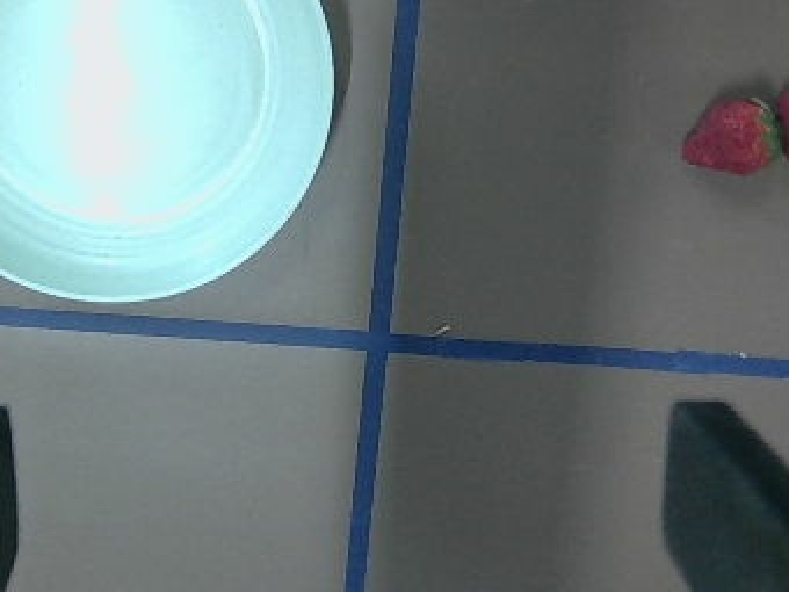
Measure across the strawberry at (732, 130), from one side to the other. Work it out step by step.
Real size ~ 3.0 cm
Edge pixels: (732, 100), (732, 172)
Size in the image = 172 - 100 = 72 px
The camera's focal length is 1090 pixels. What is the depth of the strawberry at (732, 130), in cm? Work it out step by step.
Depth = focal length * real size / size in the image = 1090 * 3.0 / 72 = 45.4 cm
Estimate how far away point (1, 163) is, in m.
0.48
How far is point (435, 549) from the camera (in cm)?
54.1
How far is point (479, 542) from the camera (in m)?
0.54
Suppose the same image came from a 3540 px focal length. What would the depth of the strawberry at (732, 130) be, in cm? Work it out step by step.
Depth = focal length * real size / size in the image = 3540 * 3.0 / 72 = 147.5 cm
